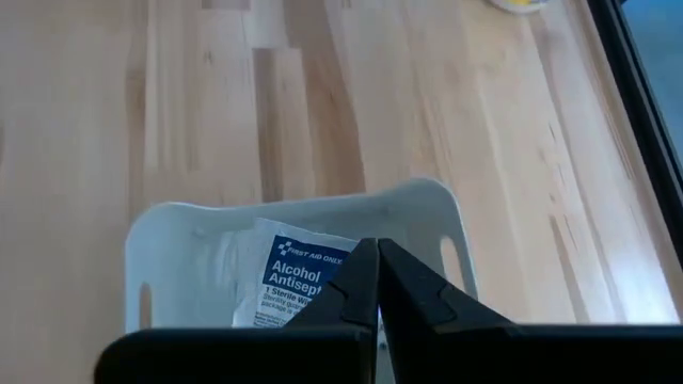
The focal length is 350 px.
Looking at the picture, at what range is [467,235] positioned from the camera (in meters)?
0.310

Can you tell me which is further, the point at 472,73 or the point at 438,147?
the point at 472,73

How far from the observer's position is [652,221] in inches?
14.07

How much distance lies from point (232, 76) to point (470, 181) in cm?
23.6

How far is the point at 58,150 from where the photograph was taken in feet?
0.841

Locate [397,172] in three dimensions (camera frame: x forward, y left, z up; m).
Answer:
(0.312, -0.044, 0.018)

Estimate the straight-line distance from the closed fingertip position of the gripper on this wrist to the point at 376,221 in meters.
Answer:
0.173

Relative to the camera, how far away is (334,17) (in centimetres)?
34.0

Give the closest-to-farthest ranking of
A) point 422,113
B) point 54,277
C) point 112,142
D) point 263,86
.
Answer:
point 54,277 < point 112,142 < point 263,86 < point 422,113

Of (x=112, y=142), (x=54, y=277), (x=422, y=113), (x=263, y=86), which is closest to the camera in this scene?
(x=54, y=277)

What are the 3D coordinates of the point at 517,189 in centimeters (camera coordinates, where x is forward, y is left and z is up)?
(33.3, -16.3, 0.3)

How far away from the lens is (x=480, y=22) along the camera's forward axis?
38.0cm

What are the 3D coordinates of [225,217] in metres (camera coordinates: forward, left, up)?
(0.255, 0.091, -0.018)

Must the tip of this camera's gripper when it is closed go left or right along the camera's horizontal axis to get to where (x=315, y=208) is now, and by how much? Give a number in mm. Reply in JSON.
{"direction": "left", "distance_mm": 37}

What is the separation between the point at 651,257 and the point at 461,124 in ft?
0.771

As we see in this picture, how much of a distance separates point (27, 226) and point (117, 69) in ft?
0.448

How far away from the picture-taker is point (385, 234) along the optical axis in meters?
0.283

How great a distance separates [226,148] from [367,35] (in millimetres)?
179

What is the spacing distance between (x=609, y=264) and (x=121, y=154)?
44.6 centimetres

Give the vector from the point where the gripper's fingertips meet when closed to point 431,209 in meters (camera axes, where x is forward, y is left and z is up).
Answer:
(0.140, -0.049, 0.006)

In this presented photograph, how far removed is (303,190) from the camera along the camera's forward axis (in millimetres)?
289

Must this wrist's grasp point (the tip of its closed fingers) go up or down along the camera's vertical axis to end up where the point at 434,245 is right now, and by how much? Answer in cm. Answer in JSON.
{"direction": "down", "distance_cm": 2.4}

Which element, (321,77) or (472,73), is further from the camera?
(472,73)

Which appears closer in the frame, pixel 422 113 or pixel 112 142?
pixel 112 142

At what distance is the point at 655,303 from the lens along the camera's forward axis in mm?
331

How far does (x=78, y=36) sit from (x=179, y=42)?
7.8 cm

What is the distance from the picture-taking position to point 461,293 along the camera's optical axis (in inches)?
2.72
